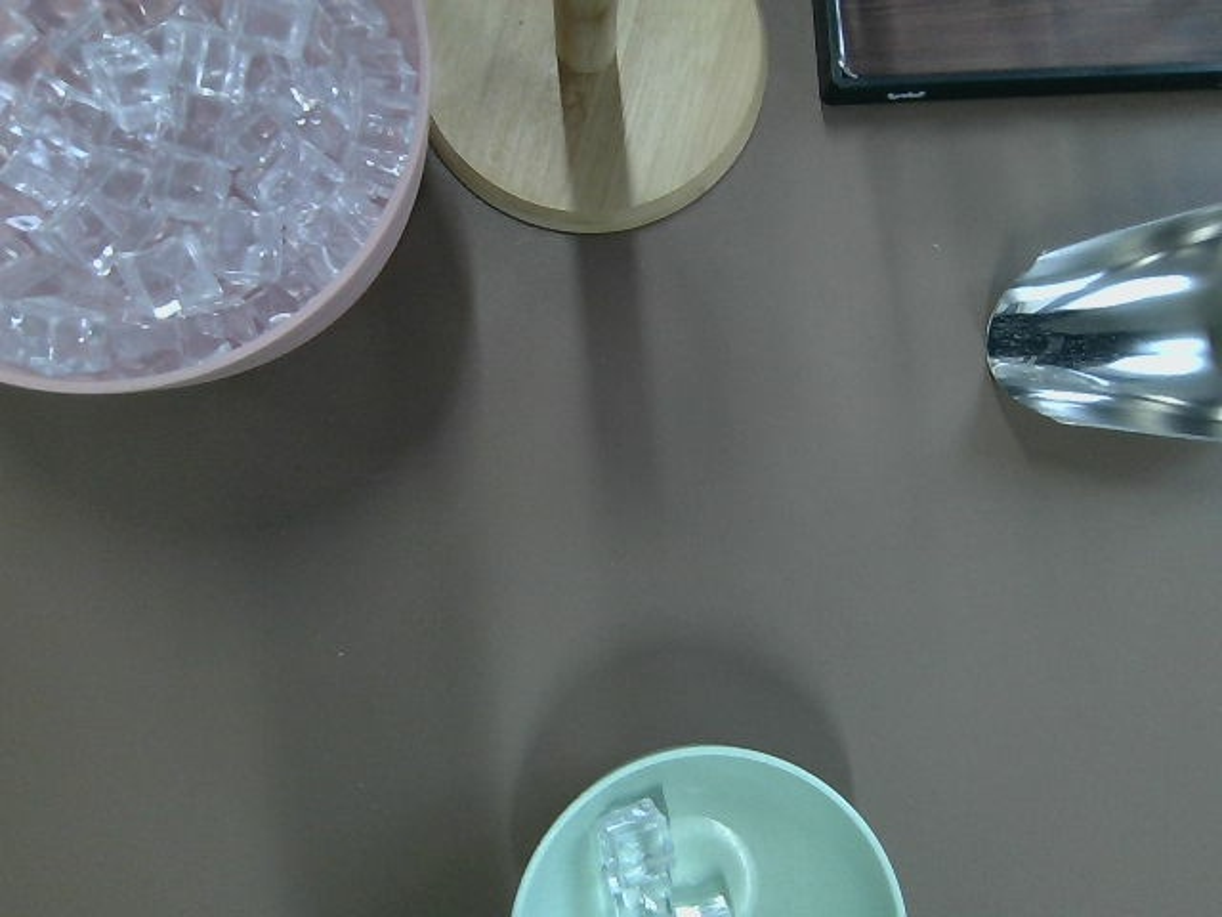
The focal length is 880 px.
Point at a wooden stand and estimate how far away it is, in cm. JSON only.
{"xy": [602, 117], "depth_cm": 36.3}
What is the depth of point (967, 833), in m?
0.36
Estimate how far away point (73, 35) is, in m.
0.32
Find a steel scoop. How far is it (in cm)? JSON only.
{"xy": [1117, 346], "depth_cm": 35.6}
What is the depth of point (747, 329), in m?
0.37
